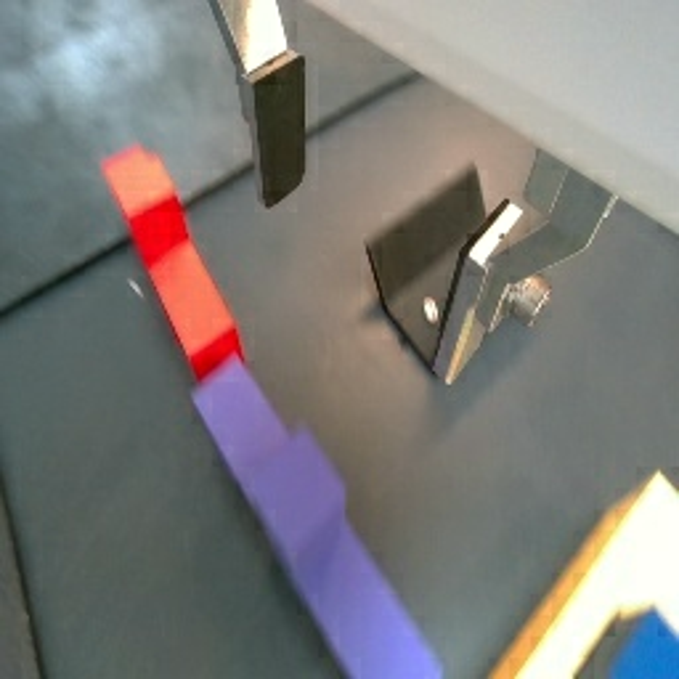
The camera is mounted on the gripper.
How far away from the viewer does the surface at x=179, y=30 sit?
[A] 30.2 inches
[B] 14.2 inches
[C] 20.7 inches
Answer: B
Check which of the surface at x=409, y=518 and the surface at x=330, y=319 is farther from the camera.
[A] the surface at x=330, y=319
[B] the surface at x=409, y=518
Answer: A
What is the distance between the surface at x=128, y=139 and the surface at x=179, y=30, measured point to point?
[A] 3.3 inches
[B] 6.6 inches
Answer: A
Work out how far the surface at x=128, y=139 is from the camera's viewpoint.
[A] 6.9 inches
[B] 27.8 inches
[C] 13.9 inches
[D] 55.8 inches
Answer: C
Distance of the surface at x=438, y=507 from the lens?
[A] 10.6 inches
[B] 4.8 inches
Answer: A
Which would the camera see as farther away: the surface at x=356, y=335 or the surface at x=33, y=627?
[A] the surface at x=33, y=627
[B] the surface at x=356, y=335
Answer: B
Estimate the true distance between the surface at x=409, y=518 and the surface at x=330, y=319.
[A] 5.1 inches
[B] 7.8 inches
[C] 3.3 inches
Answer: A
